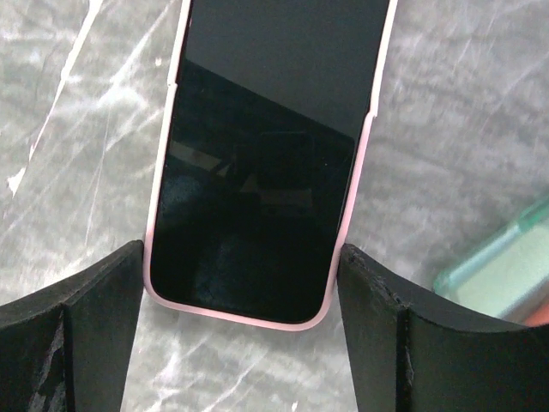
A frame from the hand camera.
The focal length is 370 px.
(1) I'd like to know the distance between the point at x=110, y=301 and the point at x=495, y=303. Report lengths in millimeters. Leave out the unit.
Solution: 146
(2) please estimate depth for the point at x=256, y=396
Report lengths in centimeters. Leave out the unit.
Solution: 16.2
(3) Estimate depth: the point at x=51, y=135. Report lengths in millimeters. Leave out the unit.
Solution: 145
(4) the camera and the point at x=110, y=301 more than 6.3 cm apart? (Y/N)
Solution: Y.
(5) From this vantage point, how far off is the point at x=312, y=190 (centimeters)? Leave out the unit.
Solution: 13.8
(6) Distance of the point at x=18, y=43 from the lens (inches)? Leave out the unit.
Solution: 5.5
